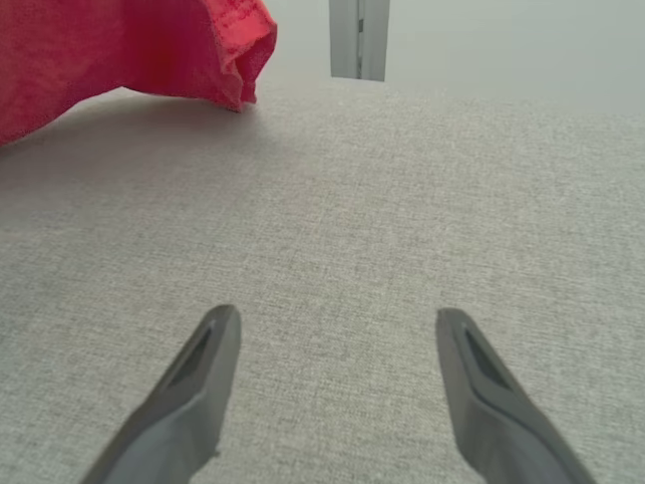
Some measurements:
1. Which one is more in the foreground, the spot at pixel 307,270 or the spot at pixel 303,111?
The spot at pixel 307,270
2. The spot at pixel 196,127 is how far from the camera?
About 30.4 cm
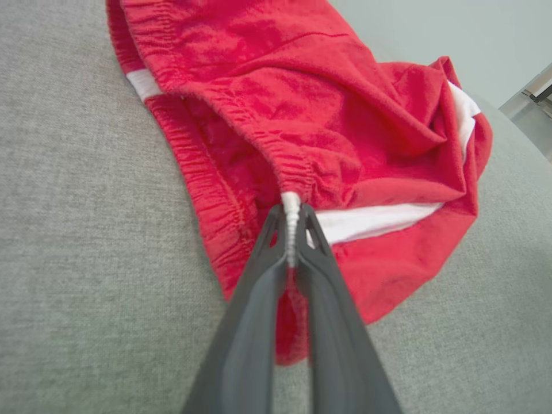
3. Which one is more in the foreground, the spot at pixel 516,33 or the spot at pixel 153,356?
The spot at pixel 153,356
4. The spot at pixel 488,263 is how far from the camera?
About 20.2 cm
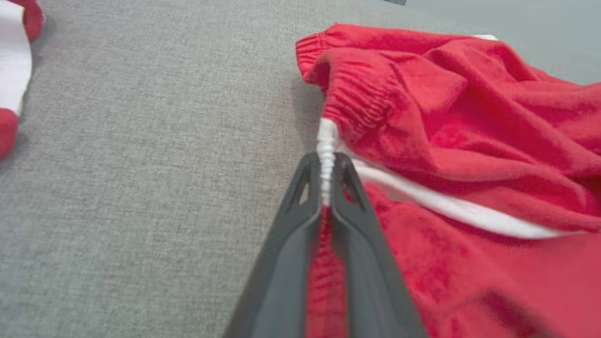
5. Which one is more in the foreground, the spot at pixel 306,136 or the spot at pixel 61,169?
The spot at pixel 61,169
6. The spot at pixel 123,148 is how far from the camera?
About 15.5 cm
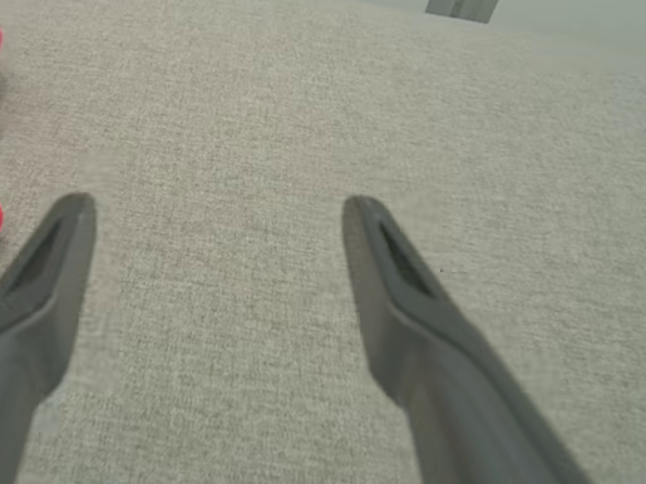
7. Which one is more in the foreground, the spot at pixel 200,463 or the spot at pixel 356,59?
The spot at pixel 200,463
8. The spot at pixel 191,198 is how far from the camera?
About 22.6 cm
